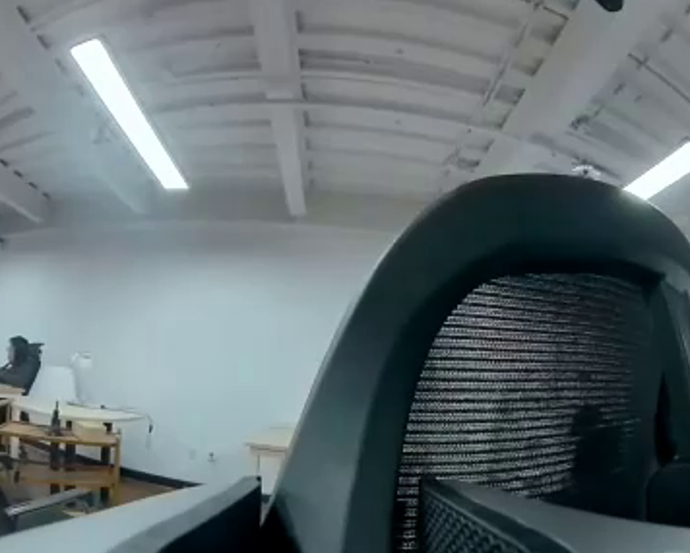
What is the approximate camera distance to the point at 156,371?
7.481ft

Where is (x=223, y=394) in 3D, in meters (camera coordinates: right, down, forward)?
(-1.064, 0.997, 2.265)

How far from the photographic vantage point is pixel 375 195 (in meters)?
3.00

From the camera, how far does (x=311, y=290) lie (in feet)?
8.84

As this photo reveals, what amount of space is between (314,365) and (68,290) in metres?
2.85

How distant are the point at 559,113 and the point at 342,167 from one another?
5.698 ft

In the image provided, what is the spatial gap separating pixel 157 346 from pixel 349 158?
242.1 centimetres

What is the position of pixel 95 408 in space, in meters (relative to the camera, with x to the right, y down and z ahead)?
(-1.818, 0.861, 1.559)

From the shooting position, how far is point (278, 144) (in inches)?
79.51

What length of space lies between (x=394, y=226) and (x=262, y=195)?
1340 mm

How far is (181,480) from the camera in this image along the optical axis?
1931 mm

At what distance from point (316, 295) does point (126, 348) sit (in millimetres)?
1916

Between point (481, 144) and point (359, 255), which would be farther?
point (359, 255)

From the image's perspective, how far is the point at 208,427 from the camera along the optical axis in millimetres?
2140

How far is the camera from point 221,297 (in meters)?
2.60

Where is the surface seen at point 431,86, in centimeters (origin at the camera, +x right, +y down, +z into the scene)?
(55.8, -126.9, 181.2)

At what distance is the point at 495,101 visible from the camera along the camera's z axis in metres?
1.86

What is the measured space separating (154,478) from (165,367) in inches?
41.08

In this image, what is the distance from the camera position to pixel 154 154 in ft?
5.38

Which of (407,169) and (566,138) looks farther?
(407,169)

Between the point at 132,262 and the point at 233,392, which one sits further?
the point at 132,262
